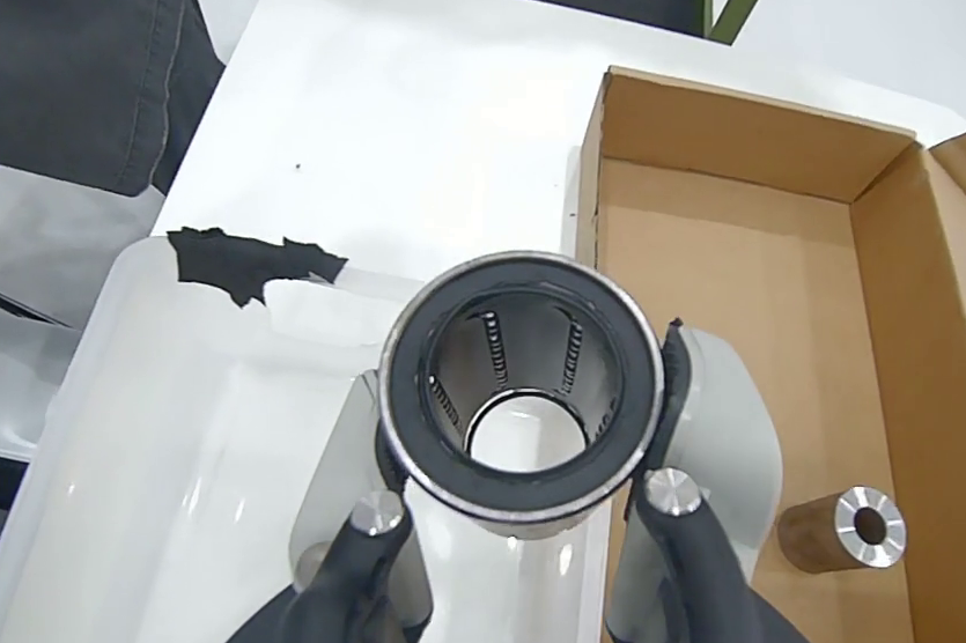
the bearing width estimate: 5.5 cm.
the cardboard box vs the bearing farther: The cardboard box.
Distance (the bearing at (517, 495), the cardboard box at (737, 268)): 30.7 cm.
